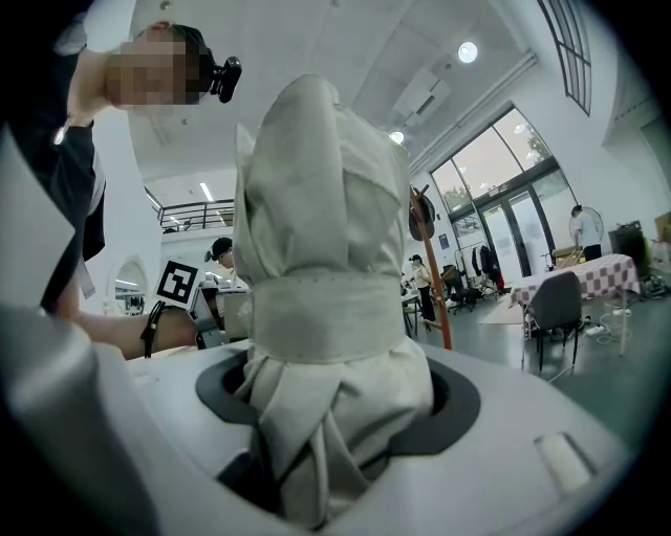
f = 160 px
A straight line from the strapped cloth @ (324, 315) to the pole @ (434, 272) would be 725 mm long.
The pole @ (434, 272) has a depth from the camera of 641 mm.
The estimated depth of point (355, 307) from the camera is 71 mm.
Weighing point (379, 188) against point (446, 260) for camera distance, the nearer is point (379, 188).
The distance from the camera to the strapped cloth @ (324, 315) comes out to 68 mm.
The distance from the camera to point (469, 221) is 3648 mm.
